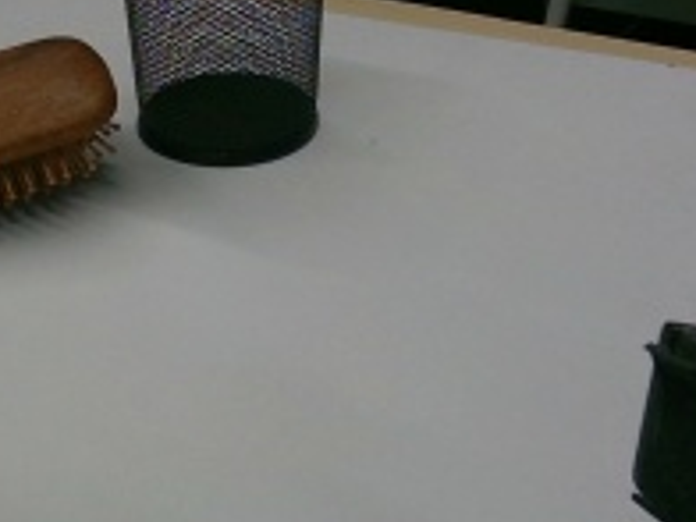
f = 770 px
Query: Checking: how far is pixel (282, 481) from my camera right now?
Result: The camera is 198 mm from pixel (282, 481).
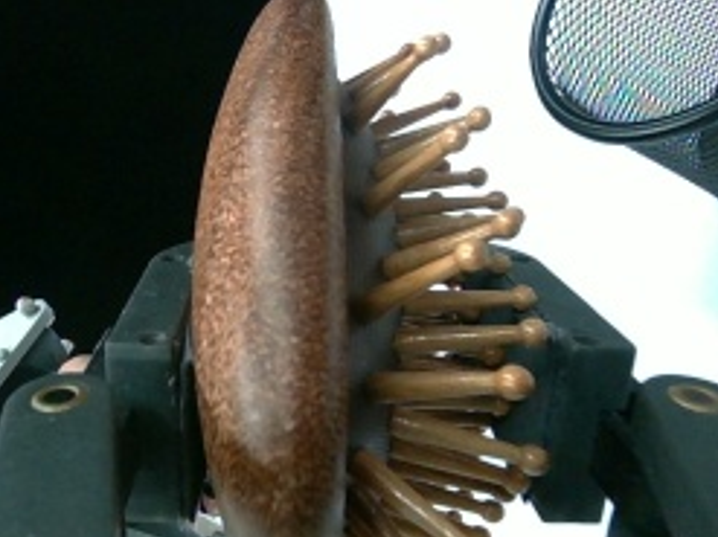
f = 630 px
Query: Checking: how far is pixel (164, 352) from my camera right now?
Result: The camera is 73 mm from pixel (164, 352).
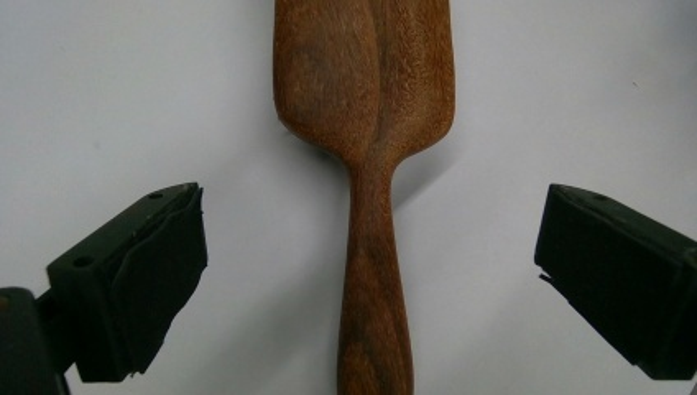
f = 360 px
Query: Checking: how far is pixel (500, 226) from my camera right now?
Result: The camera is 181 mm from pixel (500, 226).
